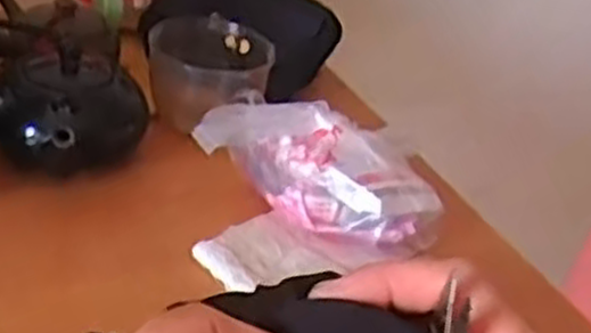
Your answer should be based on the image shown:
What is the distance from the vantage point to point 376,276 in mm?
290

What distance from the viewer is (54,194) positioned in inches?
24.48

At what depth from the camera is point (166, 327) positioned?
0.873 ft

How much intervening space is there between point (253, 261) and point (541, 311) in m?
0.204

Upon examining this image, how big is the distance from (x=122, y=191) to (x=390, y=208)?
0.634 feet

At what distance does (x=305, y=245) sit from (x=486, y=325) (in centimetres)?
32.1

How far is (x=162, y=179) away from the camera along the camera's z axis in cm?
65.5

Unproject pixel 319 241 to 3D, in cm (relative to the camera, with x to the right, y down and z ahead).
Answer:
(1.6, 5.1, 60.6)

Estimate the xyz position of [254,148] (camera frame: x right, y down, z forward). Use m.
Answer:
(-0.031, -0.013, 0.662)

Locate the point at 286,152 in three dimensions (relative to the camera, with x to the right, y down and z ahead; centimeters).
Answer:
(-0.7, -1.0, 63.6)

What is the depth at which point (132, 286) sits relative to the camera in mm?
555

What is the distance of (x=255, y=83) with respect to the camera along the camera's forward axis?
73.7cm

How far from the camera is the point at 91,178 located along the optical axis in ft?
2.119

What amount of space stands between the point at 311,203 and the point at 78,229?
16.2 centimetres

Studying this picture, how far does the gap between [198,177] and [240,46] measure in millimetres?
162

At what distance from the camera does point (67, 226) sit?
59.7 cm

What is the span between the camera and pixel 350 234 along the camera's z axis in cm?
61.3

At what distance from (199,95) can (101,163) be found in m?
0.113
